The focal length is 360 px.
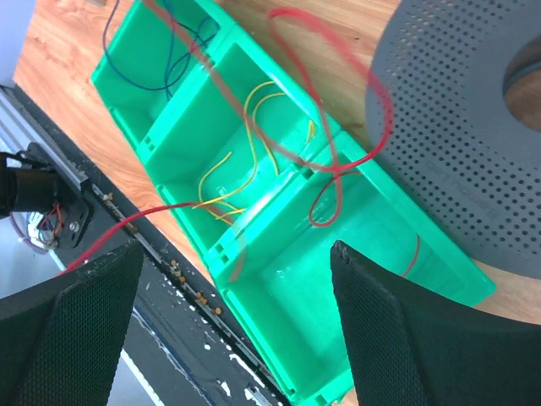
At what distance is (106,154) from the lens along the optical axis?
1.543 ft

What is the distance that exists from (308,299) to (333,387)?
0.10 m

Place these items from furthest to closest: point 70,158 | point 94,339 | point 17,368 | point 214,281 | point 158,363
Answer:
1. point 70,158
2. point 158,363
3. point 214,281
4. point 94,339
5. point 17,368

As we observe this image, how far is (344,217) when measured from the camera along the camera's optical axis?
301mm

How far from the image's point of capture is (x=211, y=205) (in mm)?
367

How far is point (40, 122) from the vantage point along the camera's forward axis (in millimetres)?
567

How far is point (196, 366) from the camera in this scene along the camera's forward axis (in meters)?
0.38

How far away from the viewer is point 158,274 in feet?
1.36

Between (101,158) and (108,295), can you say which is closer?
(108,295)

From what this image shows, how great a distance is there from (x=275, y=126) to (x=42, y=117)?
1.455ft

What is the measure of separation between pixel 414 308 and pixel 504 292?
21.3 cm

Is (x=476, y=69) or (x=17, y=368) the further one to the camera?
(x=476, y=69)

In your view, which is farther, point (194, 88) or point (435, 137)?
point (194, 88)

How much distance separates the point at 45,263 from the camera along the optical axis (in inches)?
21.13

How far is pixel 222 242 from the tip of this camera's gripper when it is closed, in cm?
12.5

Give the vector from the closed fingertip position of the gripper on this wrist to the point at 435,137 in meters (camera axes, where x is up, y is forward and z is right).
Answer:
(0.056, 0.064, 0.109)

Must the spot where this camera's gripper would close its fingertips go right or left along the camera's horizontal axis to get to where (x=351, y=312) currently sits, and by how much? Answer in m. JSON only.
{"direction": "right", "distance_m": 0.041}

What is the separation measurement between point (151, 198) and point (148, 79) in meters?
0.13

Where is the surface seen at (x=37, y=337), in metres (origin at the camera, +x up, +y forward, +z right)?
(-0.029, 0.074, -0.049)

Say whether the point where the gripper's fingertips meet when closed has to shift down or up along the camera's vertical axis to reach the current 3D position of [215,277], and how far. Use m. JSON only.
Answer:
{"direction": "down", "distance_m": 0.037}

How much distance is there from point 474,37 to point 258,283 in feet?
0.80

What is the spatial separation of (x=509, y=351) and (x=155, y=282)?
41.2 cm

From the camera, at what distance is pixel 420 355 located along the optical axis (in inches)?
2.89

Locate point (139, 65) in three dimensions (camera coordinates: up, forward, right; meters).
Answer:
(0.145, 0.374, -0.138)

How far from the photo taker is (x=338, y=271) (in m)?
0.14

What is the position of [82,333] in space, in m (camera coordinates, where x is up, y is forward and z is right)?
(-0.035, 0.093, -0.050)

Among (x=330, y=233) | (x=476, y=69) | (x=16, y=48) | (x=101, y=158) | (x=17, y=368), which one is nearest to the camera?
(x=17, y=368)
